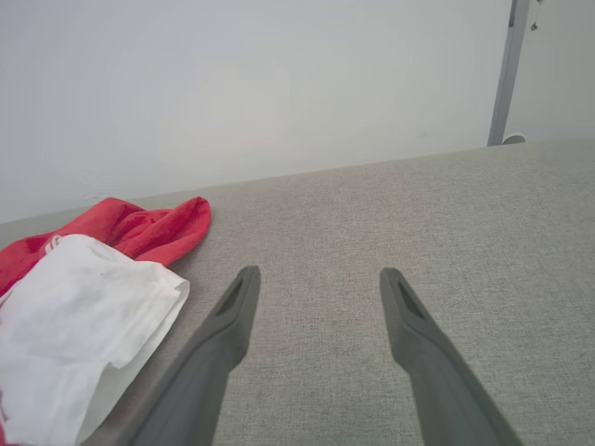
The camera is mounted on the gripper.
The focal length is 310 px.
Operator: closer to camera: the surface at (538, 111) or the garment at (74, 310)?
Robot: The garment at (74, 310)
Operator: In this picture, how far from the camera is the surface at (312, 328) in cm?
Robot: 21.2 cm
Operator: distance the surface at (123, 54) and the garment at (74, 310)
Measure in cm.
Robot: 41.5 cm
